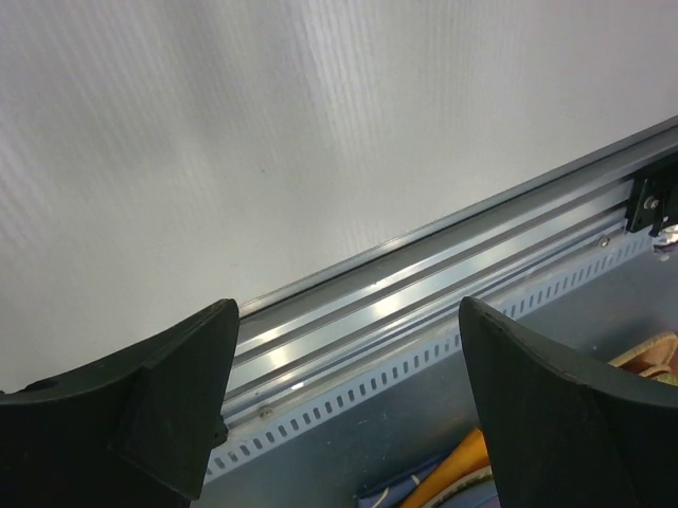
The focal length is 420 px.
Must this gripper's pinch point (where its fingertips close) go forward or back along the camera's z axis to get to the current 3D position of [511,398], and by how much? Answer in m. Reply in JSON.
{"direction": "back", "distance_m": 0.048}

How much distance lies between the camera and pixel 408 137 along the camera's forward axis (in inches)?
9.40

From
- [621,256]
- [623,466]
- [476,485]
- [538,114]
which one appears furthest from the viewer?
[476,485]

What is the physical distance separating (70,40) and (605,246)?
0.448m

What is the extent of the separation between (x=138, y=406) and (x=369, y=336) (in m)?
0.259

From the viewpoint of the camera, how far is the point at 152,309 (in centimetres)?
23.2

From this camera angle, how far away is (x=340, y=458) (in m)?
0.409

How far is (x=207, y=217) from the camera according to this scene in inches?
8.43

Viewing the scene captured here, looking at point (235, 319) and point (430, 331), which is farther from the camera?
point (430, 331)

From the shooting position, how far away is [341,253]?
10.65 inches

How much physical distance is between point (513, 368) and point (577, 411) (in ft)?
0.092

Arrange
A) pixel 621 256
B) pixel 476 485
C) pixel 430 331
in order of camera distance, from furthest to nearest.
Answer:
pixel 476 485, pixel 621 256, pixel 430 331

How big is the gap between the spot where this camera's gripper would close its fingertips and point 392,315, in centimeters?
18.9

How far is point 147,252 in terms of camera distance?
0.696ft

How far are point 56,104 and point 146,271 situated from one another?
3.49 inches

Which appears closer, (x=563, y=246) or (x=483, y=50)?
(x=483, y=50)

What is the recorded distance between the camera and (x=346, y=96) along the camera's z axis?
0.213 meters

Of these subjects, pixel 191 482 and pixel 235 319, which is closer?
pixel 191 482

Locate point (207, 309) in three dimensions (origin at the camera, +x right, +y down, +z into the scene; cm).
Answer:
(-4.3, 1.7, 13.1)

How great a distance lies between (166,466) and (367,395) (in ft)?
0.970

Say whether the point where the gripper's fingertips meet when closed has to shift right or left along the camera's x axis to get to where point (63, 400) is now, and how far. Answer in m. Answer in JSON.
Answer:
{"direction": "left", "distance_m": 0.042}

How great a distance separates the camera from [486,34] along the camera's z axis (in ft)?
0.750

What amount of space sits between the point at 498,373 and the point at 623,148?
332 millimetres

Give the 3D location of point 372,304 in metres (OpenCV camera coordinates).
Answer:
(0.021, 0.037, 0.314)

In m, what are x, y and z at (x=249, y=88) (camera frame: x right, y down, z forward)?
(-0.044, -0.077, 0.191)

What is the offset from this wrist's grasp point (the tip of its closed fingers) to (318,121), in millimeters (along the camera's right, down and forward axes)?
(-14, -88, 64)

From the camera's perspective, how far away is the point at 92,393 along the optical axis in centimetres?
6.8
